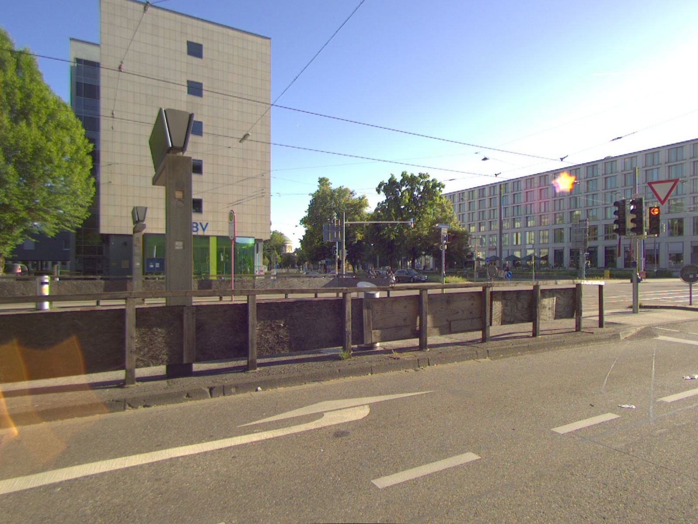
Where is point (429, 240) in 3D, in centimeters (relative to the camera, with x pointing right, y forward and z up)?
(1167, 6170, 296)

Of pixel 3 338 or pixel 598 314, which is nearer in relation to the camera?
pixel 3 338

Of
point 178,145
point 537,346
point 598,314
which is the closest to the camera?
point 178,145

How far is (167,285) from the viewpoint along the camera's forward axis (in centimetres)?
528

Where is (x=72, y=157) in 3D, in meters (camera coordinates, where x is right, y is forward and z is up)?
(-18.75, 29.63, 6.80)

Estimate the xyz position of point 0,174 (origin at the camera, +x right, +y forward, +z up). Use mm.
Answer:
(-18201, 22927, 4386)

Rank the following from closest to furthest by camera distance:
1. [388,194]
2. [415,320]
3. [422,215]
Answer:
[415,320]
[422,215]
[388,194]

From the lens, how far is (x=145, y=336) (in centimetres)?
512

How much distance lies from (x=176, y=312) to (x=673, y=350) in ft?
27.3

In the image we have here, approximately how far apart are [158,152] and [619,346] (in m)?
8.42

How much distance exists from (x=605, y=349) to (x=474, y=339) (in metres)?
2.26

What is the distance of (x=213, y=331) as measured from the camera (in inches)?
216

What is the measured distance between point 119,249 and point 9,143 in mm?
13001

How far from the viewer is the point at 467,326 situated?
7.54 meters

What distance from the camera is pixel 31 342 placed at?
4593mm

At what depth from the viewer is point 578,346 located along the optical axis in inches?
304

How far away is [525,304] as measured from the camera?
8.41 m

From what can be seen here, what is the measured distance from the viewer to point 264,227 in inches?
1624

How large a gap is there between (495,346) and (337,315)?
282cm

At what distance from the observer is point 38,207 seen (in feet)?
85.8

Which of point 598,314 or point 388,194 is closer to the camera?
point 598,314

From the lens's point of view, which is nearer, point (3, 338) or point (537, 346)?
point (3, 338)

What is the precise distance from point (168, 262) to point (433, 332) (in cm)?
433
